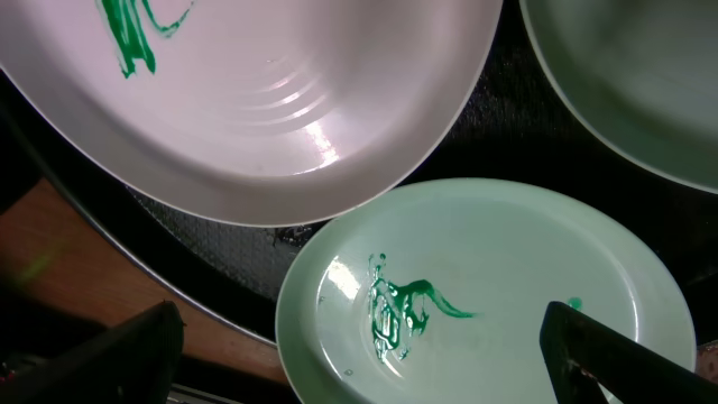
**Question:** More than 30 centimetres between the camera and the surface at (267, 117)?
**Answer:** No

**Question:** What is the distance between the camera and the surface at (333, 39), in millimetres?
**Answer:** Approximately 136 millimetres.

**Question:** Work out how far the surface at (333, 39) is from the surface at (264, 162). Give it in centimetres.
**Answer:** ~6.5 centimetres

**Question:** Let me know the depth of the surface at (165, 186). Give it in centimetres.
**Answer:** About 17.2 centimetres from the camera.

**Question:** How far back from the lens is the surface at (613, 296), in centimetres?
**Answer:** Close to 16.2 centimetres.

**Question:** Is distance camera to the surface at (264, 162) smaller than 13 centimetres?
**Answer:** No

